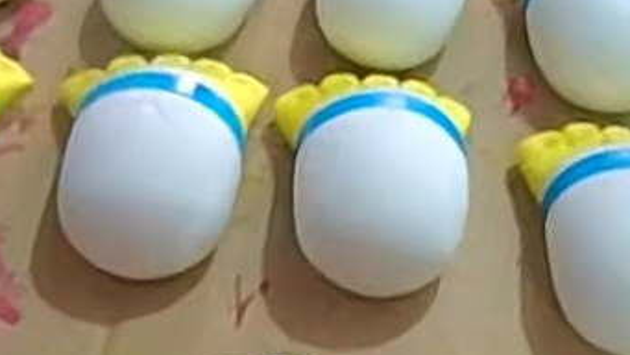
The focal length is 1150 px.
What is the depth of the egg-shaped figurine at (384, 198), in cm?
48.6
